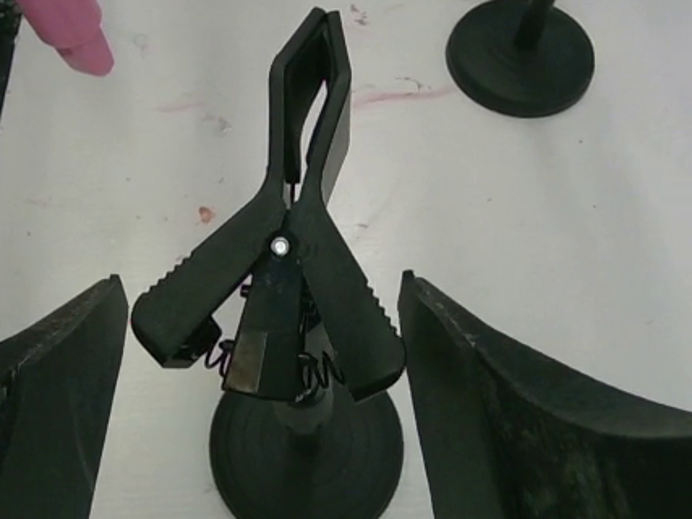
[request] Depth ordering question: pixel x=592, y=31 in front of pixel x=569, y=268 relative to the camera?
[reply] No.
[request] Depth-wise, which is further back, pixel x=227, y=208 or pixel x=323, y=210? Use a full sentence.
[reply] Out of pixel x=227, y=208 and pixel x=323, y=210, the one further from the camera is pixel x=227, y=208.
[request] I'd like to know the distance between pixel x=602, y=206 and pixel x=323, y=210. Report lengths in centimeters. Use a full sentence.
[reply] The direct distance between pixel x=602, y=206 and pixel x=323, y=210 works out to 37.4 cm.
